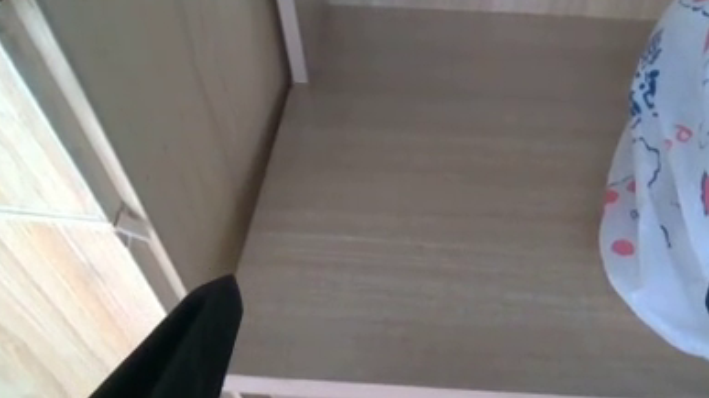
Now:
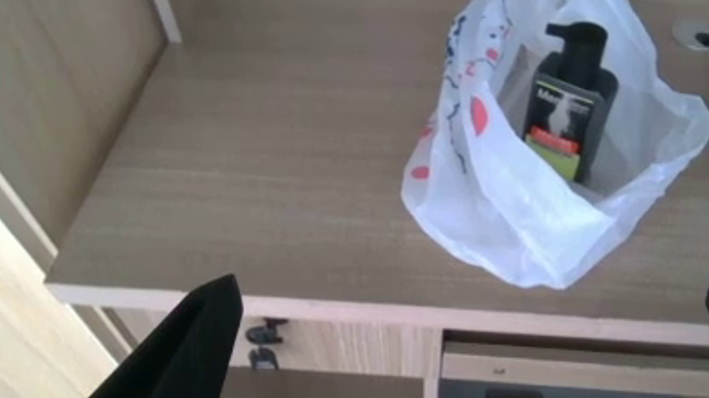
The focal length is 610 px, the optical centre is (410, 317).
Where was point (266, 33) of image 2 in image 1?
[396, 73]
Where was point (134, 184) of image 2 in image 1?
[288, 252]
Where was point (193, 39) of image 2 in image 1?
[319, 79]
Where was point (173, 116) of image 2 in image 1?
[314, 170]
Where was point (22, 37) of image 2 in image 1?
[188, 99]
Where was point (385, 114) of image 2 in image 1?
[545, 168]
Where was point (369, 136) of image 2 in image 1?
[533, 194]
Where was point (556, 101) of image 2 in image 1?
out of view
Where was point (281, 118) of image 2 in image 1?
[433, 172]
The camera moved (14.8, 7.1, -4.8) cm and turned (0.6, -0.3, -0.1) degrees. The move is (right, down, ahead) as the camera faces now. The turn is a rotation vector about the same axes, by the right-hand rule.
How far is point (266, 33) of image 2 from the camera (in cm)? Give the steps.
Same point in image 1: (396, 73)
Lens distortion: small
With the camera's turn undone = (396, 73) rotated by (-0.6, 0.3, 0.1) degrees = (400, 80)
Disparity in x = 400 - 266 = 134 px
Pixels from centre = 400 - 410 = -10 px
Depth = (focal length × move right - pixels from centre × move ahead) / disparity = (610 × 14.8 - (-10) × (-4.8)) / 134 = (9028 - 48) / 134 = 8980 / 134 = 67.0 cm
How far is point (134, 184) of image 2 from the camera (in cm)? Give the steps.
Same point in image 1: (288, 252)
Lens distortion: small
With the camera's turn undone = (288, 252) rotated by (-0.6, 0.3, 0.1) degrees = (292, 258)
Disparity in x = 292 - 134 = 158 px
Pixels from centre = 292 - 410 = -118 px
Depth = (focal length × move right - pixels from centre × move ahead) / disparity = (610 × 14.8 - (-118) × (-4.8)) / 158 = (9028 - 566.4) / 158 = 8461.6 / 158 = 53.6 cm
